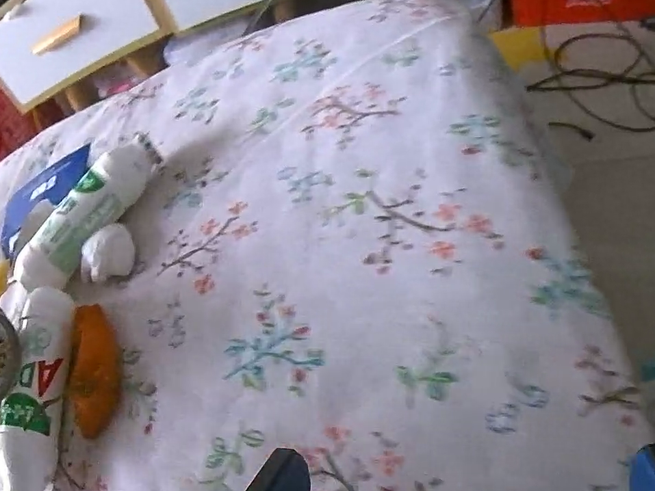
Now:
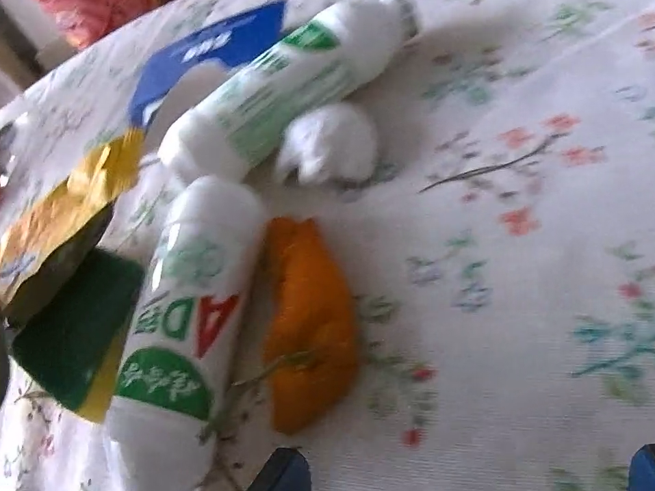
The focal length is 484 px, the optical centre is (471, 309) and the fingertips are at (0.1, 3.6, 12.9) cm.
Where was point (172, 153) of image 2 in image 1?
[20, 274]
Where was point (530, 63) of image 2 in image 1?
[229, 166]
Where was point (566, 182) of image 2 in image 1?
[233, 252]
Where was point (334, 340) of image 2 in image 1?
[102, 376]
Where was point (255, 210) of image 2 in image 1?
[66, 304]
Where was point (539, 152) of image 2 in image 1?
[220, 233]
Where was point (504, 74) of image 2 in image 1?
[212, 179]
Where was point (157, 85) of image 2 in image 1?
[15, 221]
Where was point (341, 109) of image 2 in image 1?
[111, 228]
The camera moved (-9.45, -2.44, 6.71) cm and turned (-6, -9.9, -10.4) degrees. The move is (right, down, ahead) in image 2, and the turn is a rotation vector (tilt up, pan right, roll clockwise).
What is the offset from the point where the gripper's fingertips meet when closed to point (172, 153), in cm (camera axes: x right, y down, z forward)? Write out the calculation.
In image 1: (20, 274)
Lens distortion: too large to triangulate
Estimated depth ≈ 13.9 cm
Right of the camera ≈ -10.4 cm
Down from the camera ≈ -5.5 cm
Offset = (right, down, depth) - fingertips = (-10.4, -5.5, 13.9) - (0.1, 3.6, 12.9) = (-10.5, -9.1, 1.0) cm
Between the fingers? no
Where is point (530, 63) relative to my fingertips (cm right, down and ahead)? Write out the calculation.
In image 1: (229, 166)
Lens distortion: too large to triangulate
Estimated depth ≈ 16.7 cm
Right of the camera ≈ 2.3 cm
Down from the camera ≈ -9.4 cm
Offset = (right, down, depth) - fingertips = (2.3, -9.4, 16.7) - (0.1, 3.6, 12.9) = (2.2, -13.0, 3.8) cm
Between the fingers? no
